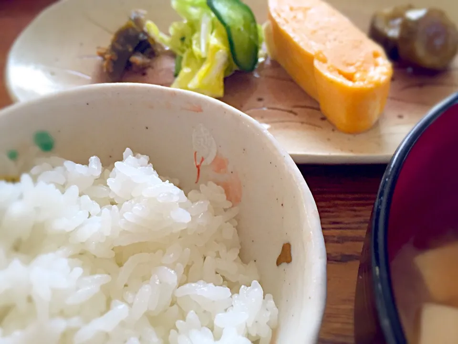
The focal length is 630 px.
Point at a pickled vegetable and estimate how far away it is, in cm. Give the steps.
Pixel: (388, 28)
Opposite edges: (386, 54), (391, 7)
Size in the image = √((391 - 386)² + (54 - 7)²) = 47 px
Real size ≈ 2.3 cm
Depth = focal length × real size / size in the image = 630 × 2.3 / 47 = 30.8 cm
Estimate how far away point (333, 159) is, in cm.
25.2
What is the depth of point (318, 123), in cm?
27.7
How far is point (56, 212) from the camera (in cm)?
19.3
